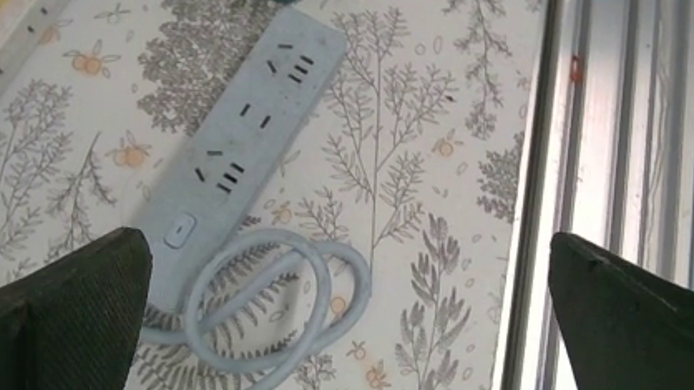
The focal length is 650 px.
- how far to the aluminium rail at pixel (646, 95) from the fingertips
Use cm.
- Around 30.6 cm to the aluminium rail at pixel (646, 95).
